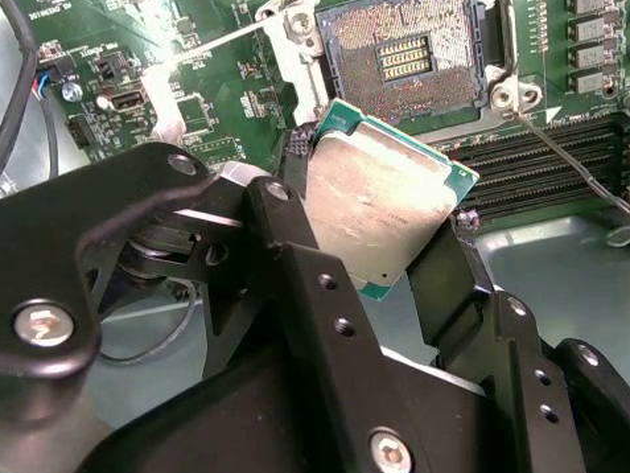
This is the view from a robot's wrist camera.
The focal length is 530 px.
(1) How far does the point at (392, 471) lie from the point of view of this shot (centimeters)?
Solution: ~6.3 centimeters.
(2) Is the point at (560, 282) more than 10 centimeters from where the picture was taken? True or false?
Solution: True.
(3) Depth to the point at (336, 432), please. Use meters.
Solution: ~0.065 meters.
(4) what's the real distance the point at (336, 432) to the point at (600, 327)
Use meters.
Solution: ~0.167 meters.
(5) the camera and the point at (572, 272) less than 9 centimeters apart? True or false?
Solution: False.
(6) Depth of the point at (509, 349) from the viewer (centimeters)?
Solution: ~10.1 centimeters.
